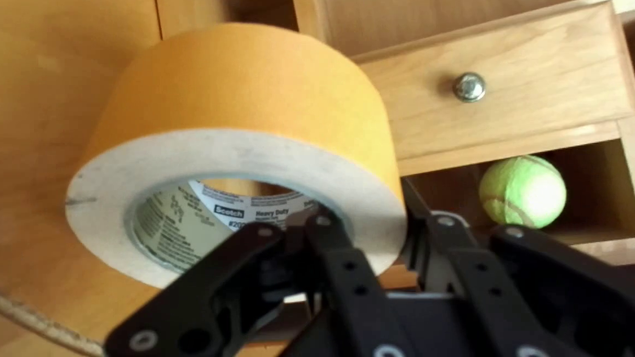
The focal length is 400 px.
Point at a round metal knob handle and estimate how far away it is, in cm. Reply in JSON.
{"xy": [469, 86], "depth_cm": 28.1}
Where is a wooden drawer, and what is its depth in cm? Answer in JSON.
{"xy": [548, 66], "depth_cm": 27.9}
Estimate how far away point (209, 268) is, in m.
0.10
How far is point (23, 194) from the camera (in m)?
0.17
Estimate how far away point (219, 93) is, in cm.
11.1
